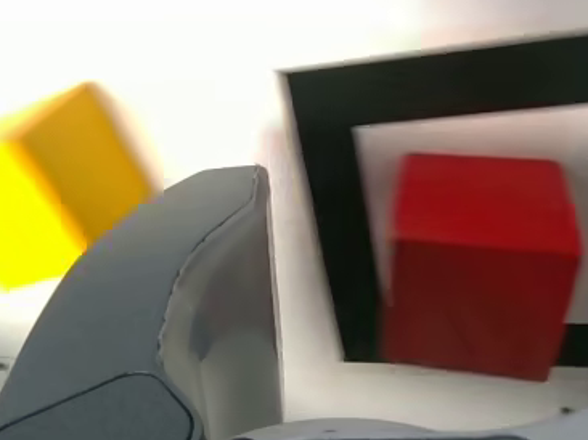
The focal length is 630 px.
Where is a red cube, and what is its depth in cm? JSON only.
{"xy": [485, 238], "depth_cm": 13.6}
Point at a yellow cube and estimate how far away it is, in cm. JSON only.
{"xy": [36, 188], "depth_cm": 15.6}
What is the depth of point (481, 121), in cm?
15.9
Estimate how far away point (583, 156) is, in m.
0.157
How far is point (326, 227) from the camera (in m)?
0.190
